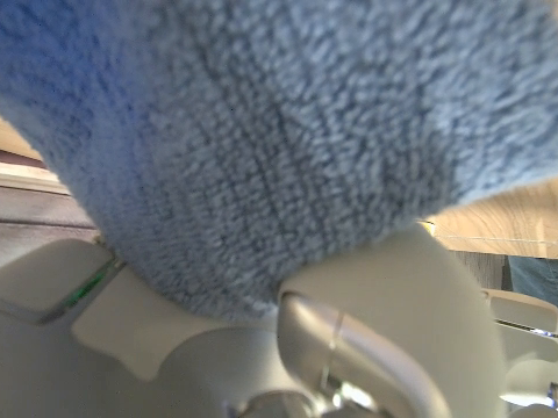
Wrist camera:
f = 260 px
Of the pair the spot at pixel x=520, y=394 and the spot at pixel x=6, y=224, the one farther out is the spot at pixel x=6, y=224.
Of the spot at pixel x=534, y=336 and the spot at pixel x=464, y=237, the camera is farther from the spot at pixel x=464, y=237.
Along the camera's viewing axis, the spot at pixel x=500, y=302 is 27.9 cm out.
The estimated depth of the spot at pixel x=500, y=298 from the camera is 28.0 cm.
